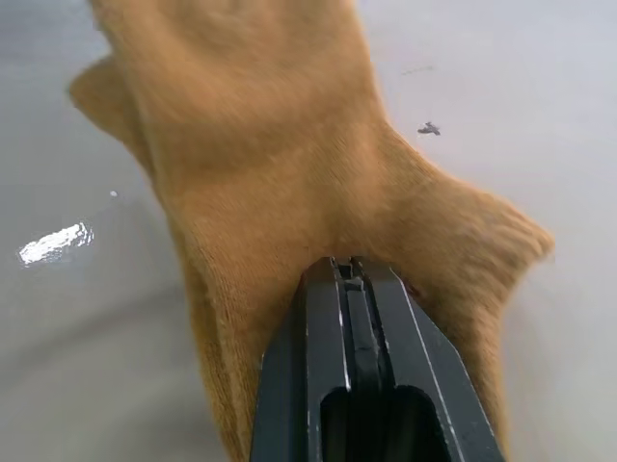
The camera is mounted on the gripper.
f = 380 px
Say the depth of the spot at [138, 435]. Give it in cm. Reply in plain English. In camera coordinates, the spot at [138, 435] has a depth of 8.7 centimeters.
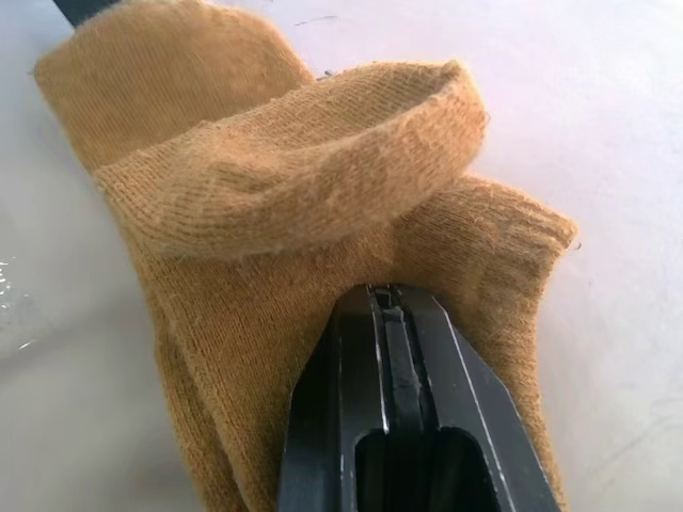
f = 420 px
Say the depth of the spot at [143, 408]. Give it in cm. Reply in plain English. In camera coordinates, the spot at [143, 408] has a depth of 8.7 centimeters.
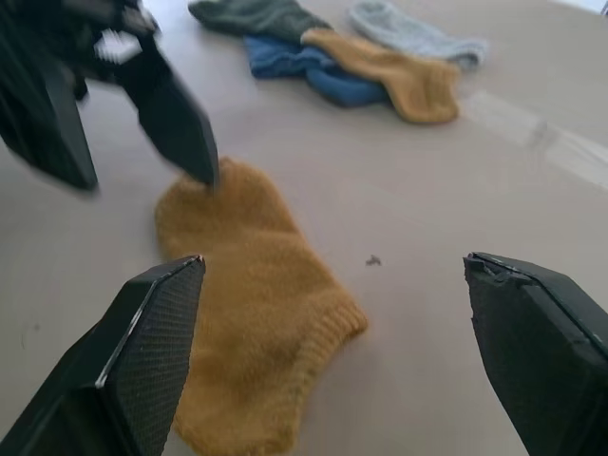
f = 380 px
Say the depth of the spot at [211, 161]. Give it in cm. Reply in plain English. In camera coordinates, the spot at [211, 161] has a depth of 17.1 centimeters.
